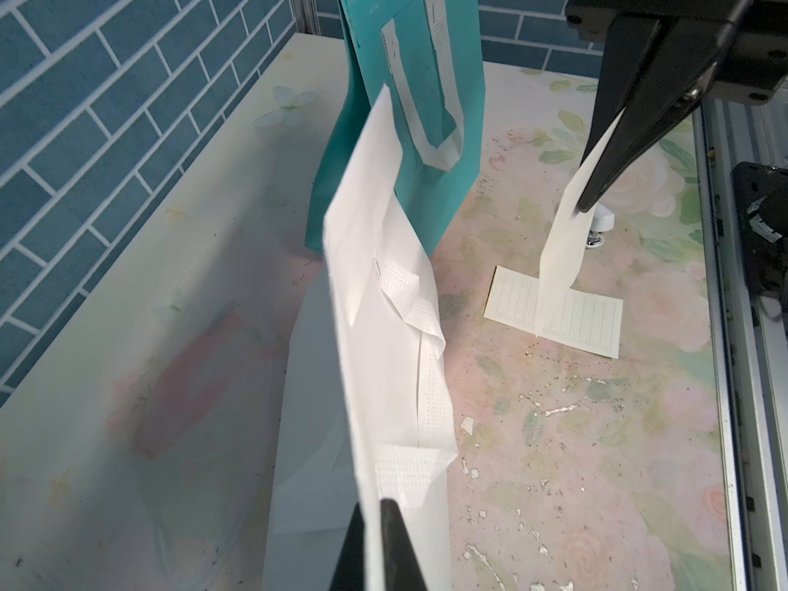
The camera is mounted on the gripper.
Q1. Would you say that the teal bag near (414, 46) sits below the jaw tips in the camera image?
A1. no

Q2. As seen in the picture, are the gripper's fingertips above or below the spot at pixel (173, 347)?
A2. below

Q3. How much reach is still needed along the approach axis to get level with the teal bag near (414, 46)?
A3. 24.3 centimetres

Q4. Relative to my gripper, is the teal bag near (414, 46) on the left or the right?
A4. right

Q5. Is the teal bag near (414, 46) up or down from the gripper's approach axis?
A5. up

